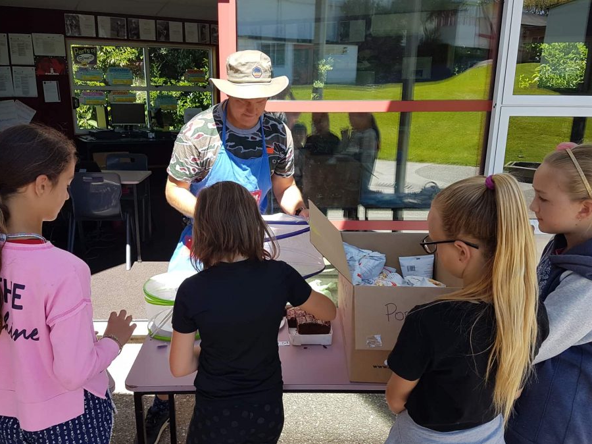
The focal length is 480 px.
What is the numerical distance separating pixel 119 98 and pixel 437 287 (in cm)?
792

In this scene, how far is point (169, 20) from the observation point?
7920 mm

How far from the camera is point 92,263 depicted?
14.7ft

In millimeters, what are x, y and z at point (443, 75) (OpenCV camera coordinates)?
(909, -904, 2976)

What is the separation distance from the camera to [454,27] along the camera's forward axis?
9.55 feet

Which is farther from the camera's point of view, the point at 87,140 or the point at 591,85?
the point at 87,140

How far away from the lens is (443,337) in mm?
1080

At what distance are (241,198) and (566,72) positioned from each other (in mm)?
2592

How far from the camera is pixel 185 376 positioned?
57.4 inches

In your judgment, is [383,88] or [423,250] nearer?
[423,250]

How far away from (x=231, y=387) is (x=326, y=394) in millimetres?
1519

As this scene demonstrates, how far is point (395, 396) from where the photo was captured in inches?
47.2

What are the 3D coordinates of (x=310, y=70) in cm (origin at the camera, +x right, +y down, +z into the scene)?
(8, -91, 287)

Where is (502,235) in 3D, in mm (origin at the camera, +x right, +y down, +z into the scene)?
(463, 31, 1085)

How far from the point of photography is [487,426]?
1214 millimetres

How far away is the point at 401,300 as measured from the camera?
1.36 meters

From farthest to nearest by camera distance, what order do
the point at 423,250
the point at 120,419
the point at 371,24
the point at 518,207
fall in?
the point at 371,24, the point at 120,419, the point at 423,250, the point at 518,207

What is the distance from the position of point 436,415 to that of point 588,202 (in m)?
0.72

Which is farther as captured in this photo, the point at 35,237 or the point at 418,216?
the point at 418,216

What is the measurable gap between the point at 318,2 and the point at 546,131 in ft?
5.27

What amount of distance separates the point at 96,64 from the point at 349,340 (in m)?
7.62

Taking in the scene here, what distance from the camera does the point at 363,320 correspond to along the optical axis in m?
1.37

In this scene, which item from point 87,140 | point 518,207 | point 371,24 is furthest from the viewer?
point 87,140
